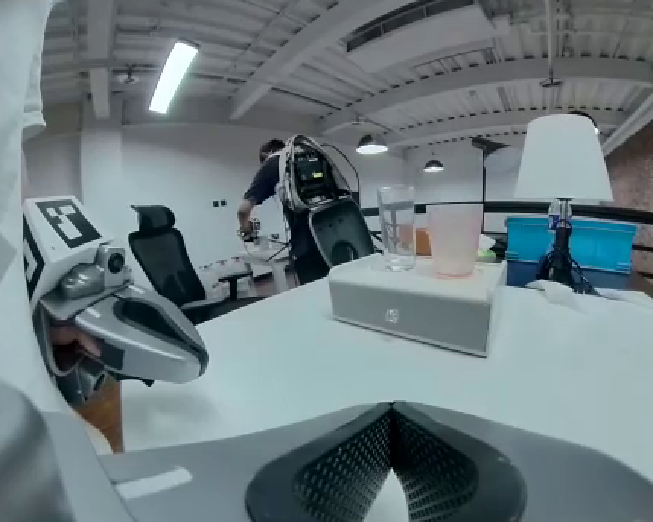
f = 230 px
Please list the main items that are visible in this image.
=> Lamp, cups, white box, office chair, person, grippers, blue bin
How far off is the box near (413,300) from whoever took this picture (meters)?
=> roughly 0.26 metres
Pixel (422,139) closer than 2 metres to the lens? (yes/no)
=> no
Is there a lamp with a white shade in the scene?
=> Yes, a lamp with a white shade is present on the right.
If I'm looking through this camera, how far away is pixel (600,317) (meters)?
=> roughly 0.19 metres
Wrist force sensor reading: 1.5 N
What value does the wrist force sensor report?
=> The wrist force sensor reports 1.5 N.
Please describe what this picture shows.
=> The picture shows a white table in a workspace with a gripper in the foreground, another hand-held gripper on the left, two cups on a white box, a table lamp, and a person wearing a backpack in the background.
